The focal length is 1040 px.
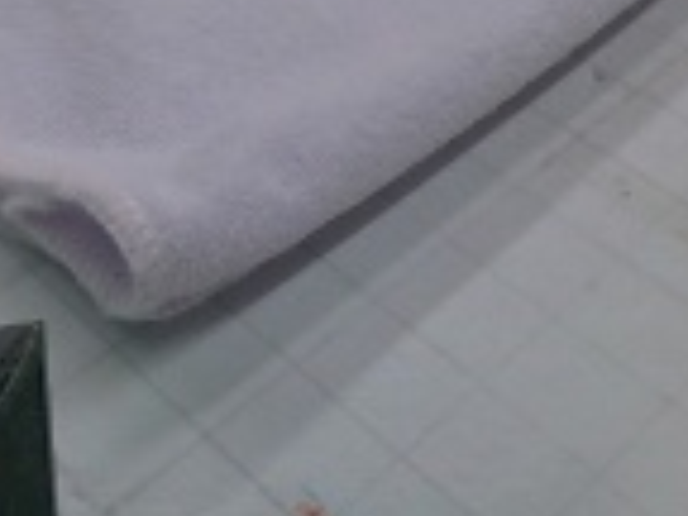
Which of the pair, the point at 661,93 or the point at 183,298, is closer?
the point at 183,298

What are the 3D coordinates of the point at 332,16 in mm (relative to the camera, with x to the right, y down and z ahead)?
(-3, -50, 220)

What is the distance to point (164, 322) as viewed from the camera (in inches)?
6.96

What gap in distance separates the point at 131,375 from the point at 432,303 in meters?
0.05

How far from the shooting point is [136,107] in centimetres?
20.4

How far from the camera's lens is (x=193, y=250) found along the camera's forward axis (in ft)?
0.53

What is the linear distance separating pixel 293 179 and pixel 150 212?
3.0 cm

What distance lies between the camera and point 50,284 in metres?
0.18

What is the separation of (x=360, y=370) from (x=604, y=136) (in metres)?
0.08

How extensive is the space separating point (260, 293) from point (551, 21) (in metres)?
0.09

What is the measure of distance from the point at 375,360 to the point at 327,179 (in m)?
0.03

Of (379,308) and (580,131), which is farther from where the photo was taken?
(580,131)

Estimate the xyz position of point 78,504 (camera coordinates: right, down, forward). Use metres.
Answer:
(-0.041, 0.038, 0.154)

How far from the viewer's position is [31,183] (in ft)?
0.55

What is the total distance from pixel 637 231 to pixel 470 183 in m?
0.03

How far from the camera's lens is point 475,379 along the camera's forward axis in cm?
17.2

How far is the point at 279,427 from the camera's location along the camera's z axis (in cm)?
16.4

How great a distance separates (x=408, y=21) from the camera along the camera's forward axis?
0.21 meters

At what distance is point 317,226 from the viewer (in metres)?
0.18

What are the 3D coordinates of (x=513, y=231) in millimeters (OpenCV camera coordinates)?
(31, -4, 194)
